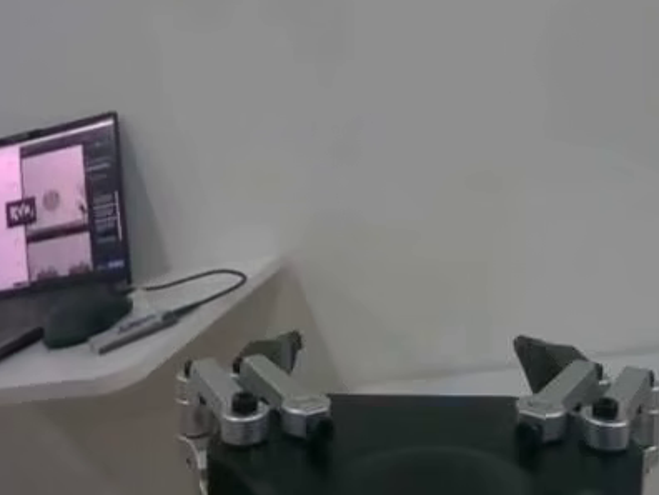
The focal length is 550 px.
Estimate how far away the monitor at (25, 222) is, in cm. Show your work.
Real size ≈ 23.8 cm
Opposite edges: (15, 137), (34, 288)
Apparent size = √((34 − 15)² + (288 − 137)²) = 152 px
Distance = focal length × real size ÷ apparent size = 550 × 23.8 ÷ 152 = 86.1 cm
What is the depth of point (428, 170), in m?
0.73
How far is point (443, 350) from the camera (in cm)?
75.3
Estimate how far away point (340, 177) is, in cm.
75.9
